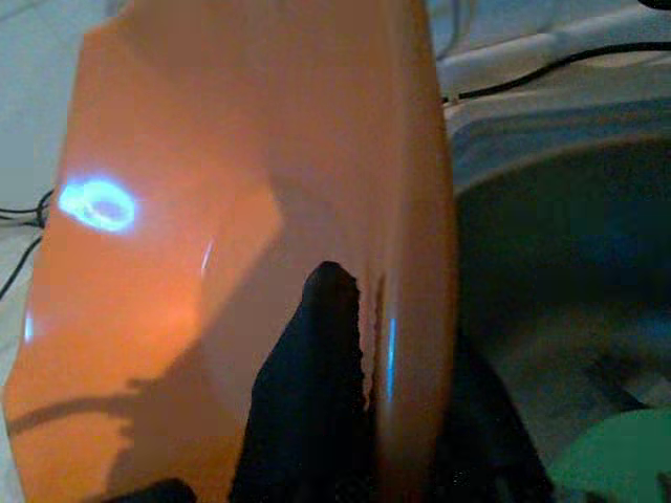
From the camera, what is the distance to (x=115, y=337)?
18.8 centimetres

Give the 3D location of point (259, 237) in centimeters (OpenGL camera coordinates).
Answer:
(-3.1, 0.4, -16.8)

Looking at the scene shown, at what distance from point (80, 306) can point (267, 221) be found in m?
0.100

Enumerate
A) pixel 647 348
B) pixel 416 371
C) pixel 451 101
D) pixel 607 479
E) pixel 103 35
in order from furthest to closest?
pixel 451 101
pixel 647 348
pixel 607 479
pixel 103 35
pixel 416 371

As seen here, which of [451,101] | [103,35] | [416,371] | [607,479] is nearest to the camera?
[416,371]

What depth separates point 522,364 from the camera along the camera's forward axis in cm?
36.3

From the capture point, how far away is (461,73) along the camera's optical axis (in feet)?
1.361

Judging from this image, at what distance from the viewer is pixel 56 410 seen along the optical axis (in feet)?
0.570

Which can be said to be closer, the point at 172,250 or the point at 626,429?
the point at 172,250

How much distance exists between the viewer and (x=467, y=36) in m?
0.399

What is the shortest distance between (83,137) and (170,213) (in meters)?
0.049

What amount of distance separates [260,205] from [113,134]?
7.7 cm

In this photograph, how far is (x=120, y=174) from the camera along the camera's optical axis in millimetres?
189

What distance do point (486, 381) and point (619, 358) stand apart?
0.350m

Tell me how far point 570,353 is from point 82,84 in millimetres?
393

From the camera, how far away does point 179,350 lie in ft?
0.610

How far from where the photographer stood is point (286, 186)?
0.161 m

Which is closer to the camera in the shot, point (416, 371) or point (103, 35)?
point (416, 371)

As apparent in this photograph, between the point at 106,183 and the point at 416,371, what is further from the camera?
the point at 106,183

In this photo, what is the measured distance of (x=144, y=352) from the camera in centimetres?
18.7

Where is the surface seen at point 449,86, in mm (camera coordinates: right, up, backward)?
(117, 164, -427)

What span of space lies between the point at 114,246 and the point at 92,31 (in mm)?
91

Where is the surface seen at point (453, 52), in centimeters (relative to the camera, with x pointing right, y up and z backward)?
(11.9, 19.5, -41.9)
